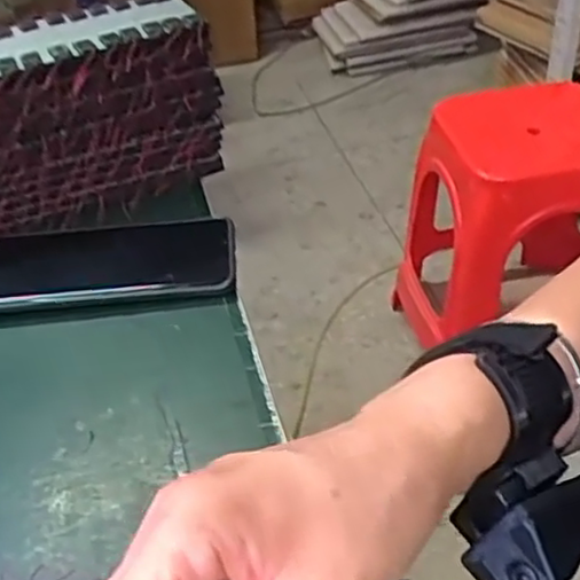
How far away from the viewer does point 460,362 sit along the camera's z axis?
0.914 ft

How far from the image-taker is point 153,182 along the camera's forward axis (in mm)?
570

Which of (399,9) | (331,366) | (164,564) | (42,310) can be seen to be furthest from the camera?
(399,9)

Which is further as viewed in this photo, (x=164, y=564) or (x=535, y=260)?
(x=535, y=260)

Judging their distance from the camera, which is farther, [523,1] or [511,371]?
[523,1]

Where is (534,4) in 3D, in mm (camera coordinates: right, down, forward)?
(521, -608, 1706)

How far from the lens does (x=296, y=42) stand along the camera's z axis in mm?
2362

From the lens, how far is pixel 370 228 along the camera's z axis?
5.638 feet

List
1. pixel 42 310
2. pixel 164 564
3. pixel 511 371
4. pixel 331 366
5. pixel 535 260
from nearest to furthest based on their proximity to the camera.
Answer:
pixel 164 564 < pixel 511 371 < pixel 42 310 < pixel 331 366 < pixel 535 260

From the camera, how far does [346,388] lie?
1.34 meters

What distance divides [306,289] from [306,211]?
0.26m

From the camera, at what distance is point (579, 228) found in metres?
1.45

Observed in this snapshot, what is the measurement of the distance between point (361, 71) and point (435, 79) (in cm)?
21.1

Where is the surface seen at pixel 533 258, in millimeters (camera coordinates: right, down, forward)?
(474, -61, 1541)

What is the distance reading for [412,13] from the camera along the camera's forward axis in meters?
2.15

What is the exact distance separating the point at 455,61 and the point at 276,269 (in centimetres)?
99.4

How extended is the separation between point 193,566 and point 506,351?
0.14 meters

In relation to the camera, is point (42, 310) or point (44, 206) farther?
point (44, 206)

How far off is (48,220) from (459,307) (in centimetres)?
84.3

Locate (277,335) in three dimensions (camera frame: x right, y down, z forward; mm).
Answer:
(-22, 83, 1434)

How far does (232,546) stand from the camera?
208 mm

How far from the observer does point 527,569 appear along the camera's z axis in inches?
10.18

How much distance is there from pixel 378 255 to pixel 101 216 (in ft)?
3.74
